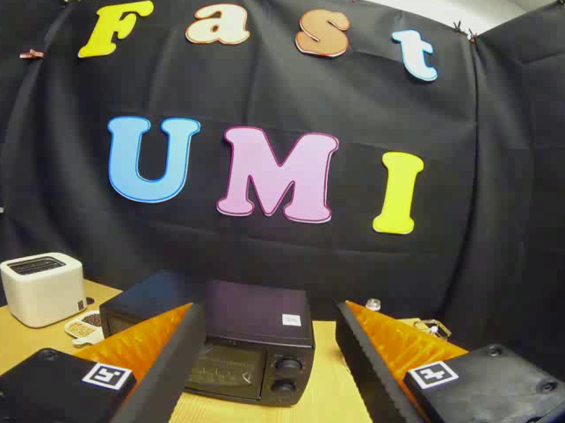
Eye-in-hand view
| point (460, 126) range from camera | 929 mm |
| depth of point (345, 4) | 851 mm |
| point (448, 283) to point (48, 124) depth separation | 216 mm |
